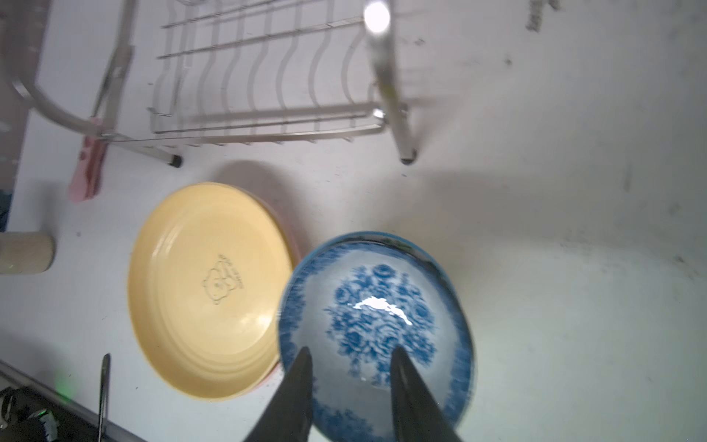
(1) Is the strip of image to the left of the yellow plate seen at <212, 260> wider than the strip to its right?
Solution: No
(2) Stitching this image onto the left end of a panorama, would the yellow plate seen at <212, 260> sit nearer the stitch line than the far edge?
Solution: No
